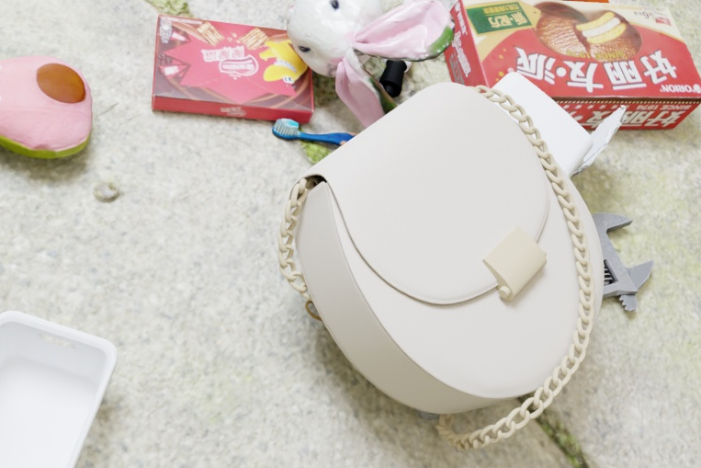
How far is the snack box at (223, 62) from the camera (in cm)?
71.7
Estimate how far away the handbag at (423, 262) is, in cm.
59.4
